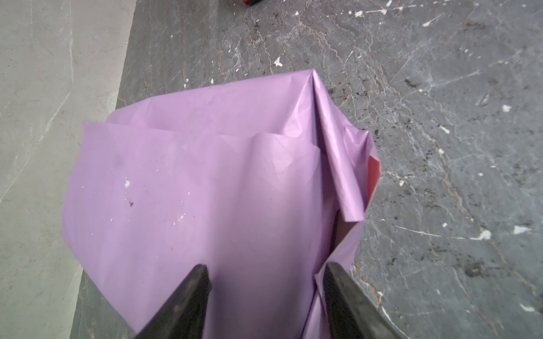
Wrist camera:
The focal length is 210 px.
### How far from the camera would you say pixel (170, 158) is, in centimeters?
roughly 12.4 centimeters

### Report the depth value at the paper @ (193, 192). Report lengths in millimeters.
roughly 110 millimeters

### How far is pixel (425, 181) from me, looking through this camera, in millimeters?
roughly 122 millimeters

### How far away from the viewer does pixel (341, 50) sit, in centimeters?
roughly 16.3 centimeters

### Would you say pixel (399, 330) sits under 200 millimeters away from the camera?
yes

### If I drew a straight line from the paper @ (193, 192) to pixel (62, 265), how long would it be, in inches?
roughly 15.5 inches

